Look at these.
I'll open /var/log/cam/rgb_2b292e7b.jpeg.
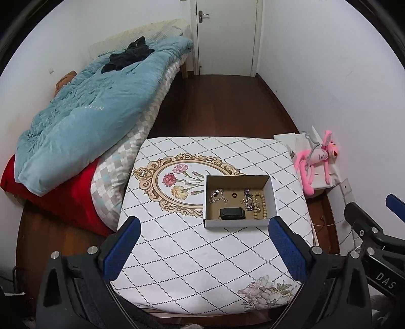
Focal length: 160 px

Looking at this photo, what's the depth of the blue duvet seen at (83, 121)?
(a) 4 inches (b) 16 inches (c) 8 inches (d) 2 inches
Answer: b
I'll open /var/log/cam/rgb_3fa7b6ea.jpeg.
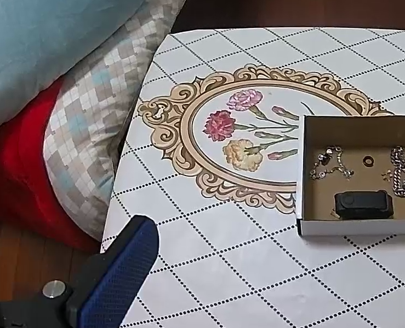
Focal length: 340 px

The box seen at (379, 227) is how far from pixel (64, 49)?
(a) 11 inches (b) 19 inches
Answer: b
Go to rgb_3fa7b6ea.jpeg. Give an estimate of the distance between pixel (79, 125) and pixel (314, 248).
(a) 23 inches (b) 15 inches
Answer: b
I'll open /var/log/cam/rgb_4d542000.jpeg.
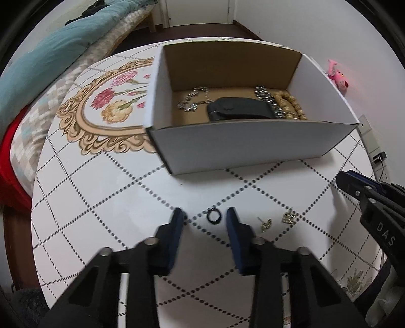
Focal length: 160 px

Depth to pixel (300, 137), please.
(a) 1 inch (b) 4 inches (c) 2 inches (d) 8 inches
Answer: b
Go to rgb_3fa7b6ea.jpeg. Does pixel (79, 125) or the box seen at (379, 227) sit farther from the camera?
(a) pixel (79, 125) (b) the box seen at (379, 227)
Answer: a
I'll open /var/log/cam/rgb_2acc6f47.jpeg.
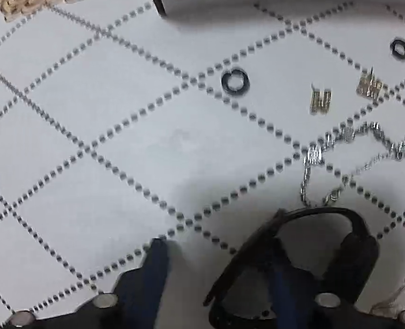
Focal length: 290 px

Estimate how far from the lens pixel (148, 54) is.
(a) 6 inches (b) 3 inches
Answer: a
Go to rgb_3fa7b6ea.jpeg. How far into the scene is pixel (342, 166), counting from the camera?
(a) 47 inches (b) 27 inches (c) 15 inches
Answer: c
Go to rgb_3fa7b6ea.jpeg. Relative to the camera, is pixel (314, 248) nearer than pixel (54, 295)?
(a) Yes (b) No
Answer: b
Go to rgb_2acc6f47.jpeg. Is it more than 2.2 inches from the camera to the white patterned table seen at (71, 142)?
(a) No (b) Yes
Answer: b
